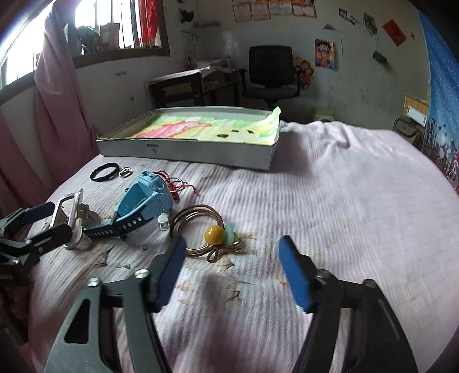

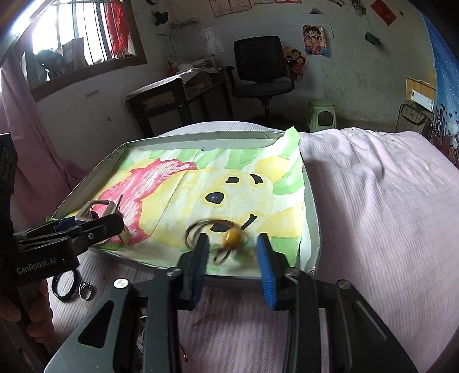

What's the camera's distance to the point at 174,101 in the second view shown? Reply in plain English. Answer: 32.4 in from the camera.
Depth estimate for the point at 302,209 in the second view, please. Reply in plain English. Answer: That's 6.5 in.
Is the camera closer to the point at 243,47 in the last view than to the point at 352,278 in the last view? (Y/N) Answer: N.
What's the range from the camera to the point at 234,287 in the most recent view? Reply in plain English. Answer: It's about 4.8 in away.
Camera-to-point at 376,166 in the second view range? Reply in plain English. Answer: About 9.5 in from the camera.
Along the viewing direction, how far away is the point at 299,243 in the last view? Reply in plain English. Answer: I'd say 5.9 in.
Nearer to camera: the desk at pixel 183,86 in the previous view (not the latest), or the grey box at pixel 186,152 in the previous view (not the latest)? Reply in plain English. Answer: The grey box is in front.
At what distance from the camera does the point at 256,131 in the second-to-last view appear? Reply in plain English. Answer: 14.1 in from the camera.
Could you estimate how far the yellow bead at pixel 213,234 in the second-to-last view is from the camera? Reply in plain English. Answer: 5.5 in or so.
